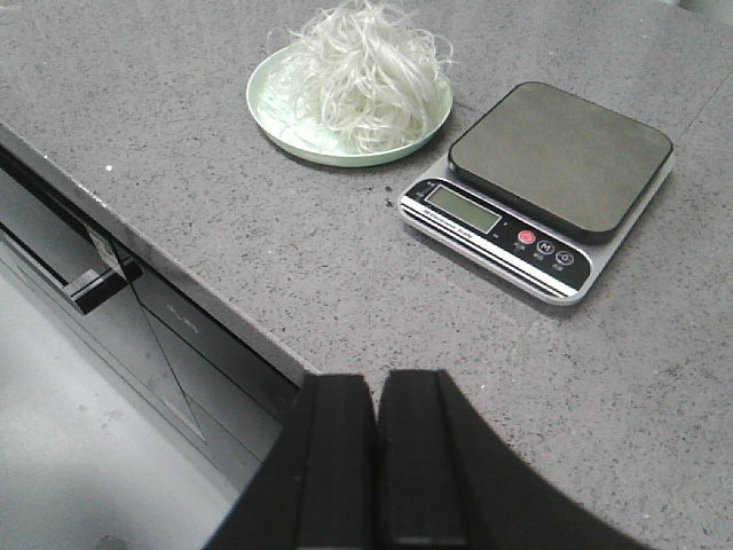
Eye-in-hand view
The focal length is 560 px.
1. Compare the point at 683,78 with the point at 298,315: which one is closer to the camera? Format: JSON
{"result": "point at 298,315"}
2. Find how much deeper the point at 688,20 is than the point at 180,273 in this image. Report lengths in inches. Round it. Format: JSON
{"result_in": 10}
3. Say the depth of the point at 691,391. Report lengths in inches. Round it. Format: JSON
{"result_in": 14}
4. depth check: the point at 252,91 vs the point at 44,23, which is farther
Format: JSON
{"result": "point at 44,23"}
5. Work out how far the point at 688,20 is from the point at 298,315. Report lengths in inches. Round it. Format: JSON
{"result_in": 23}
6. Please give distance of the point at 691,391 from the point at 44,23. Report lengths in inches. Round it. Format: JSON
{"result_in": 27}
